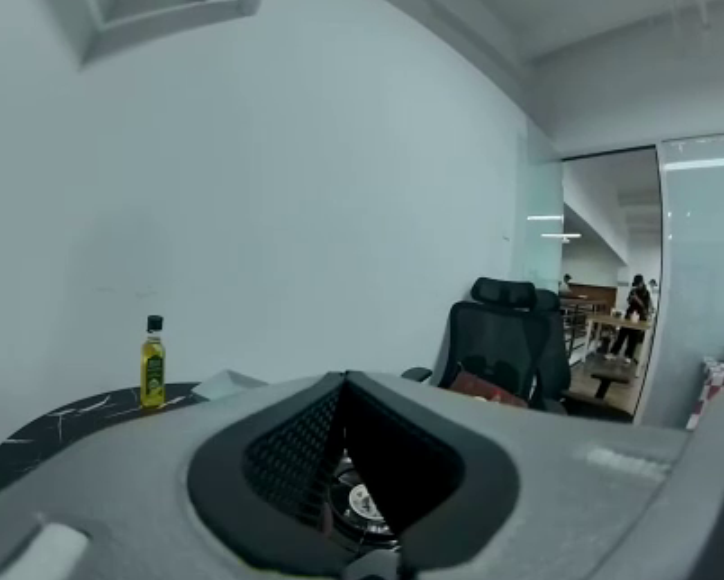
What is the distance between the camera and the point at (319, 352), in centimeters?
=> 111.1 cm
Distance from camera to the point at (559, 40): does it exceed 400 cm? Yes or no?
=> no
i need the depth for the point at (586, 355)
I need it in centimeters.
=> 396.6 cm
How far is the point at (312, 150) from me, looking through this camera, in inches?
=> 37.2 in
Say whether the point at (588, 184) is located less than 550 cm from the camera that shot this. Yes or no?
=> yes
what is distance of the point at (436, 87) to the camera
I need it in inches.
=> 49.1 in
